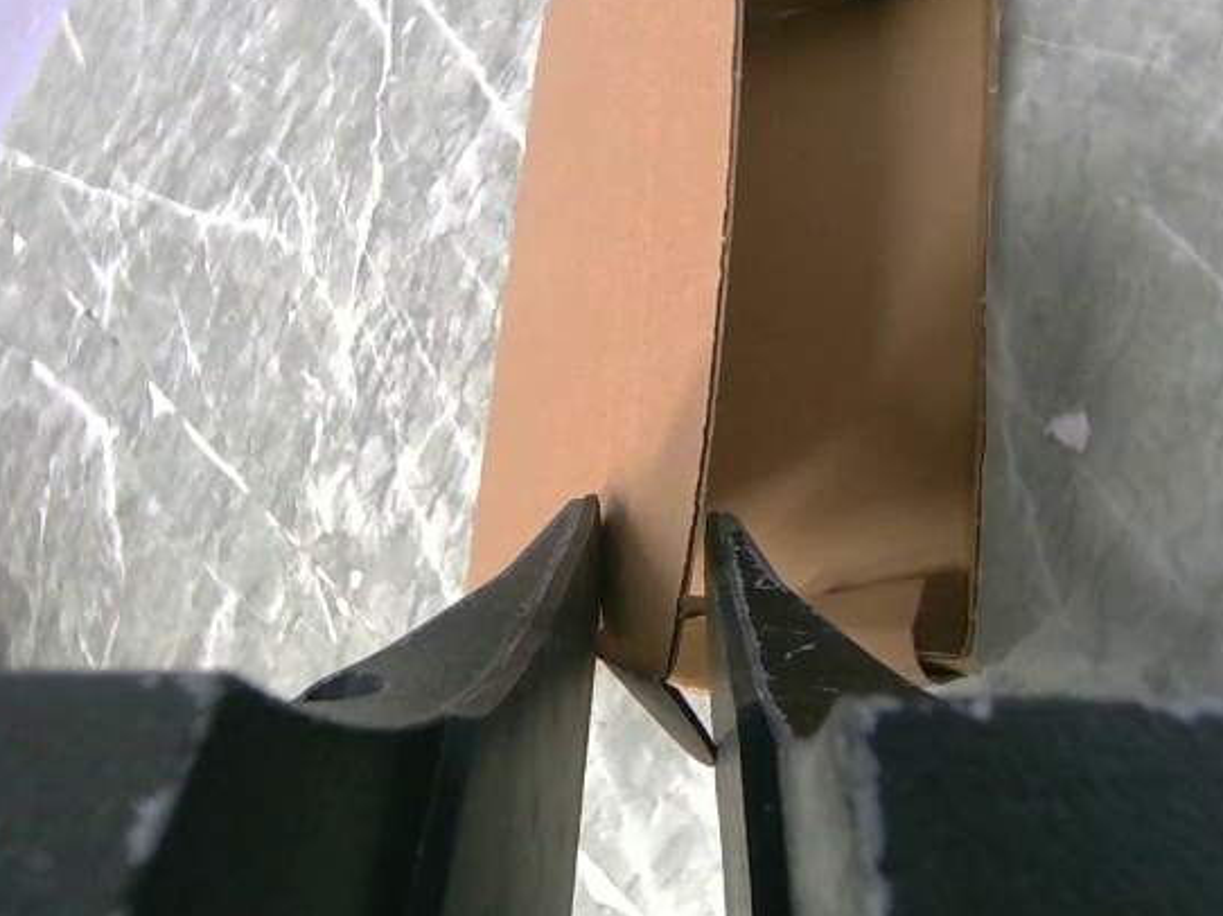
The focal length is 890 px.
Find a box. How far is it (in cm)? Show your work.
Position in the image: (745, 305)
Edge pixels: (510, 274), (983, 290)
Size in pixels = √((983 − 510)² + (290 − 274)²) = 473 px
Physical size ≈ 12.8 cm
Distance = focal length × physical size / size in pixels = 890 × 12.8 / 473 = 24.1 cm
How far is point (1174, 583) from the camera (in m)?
0.198
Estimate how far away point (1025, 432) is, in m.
0.220
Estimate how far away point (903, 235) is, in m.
0.245
